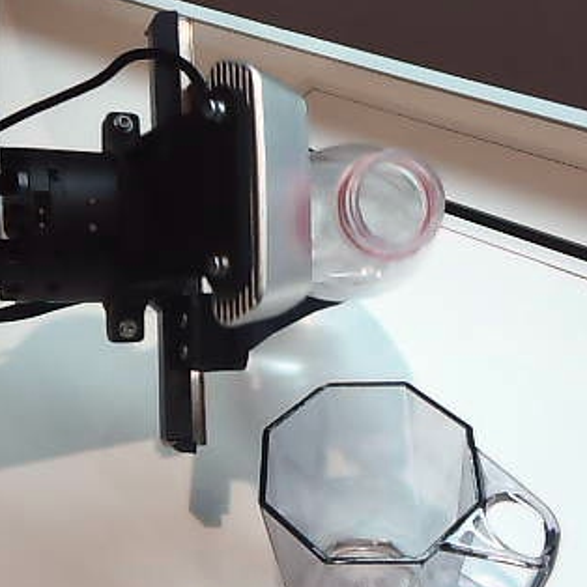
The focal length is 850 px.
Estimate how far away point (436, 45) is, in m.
0.653
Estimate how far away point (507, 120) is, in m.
0.649
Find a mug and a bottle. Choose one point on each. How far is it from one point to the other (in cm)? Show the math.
Mug: at (395, 473), depth: about 34.9 cm
Bottle: at (378, 197), depth: about 26.4 cm
Offset in the image plane: about 10.4 cm
Depth offset = 34.9 - 26.4 = 8.5 cm
Distance = sqrt(offset in the image plane^2 + depth offset^2) = sqrt(10.4^2 + 8.5^2) = 13.4 cm
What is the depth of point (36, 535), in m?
0.401
